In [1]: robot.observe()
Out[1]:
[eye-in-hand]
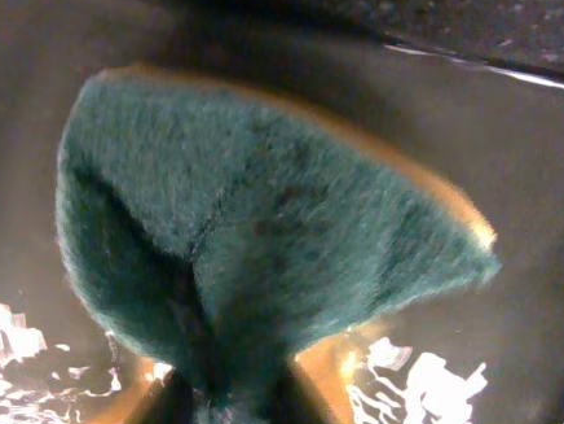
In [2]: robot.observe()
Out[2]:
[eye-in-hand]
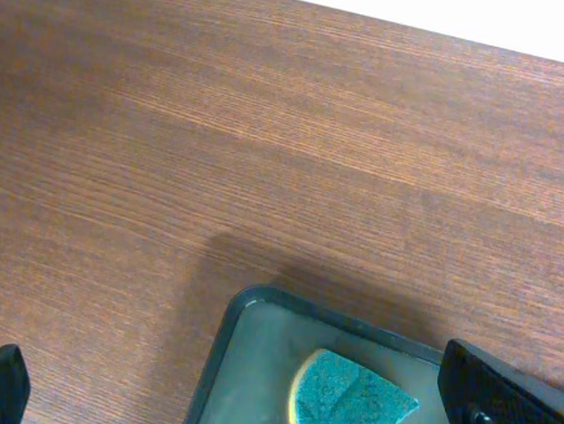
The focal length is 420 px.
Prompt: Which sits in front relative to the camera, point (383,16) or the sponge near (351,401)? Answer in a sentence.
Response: The sponge near (351,401) is the nearer one.

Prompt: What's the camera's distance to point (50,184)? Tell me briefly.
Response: Approximately 32.4 centimeters.

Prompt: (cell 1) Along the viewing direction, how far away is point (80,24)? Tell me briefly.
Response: Approximately 7.9 centimeters.

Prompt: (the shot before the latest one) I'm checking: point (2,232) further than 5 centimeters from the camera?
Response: Yes.

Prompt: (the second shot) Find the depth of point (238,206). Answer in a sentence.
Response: It's about 32.9 centimeters away.

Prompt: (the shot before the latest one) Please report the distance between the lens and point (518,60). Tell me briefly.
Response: Roughly 8.6 centimeters from the viewpoint.

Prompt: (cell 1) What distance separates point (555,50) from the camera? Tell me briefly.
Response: About 8.3 centimeters.

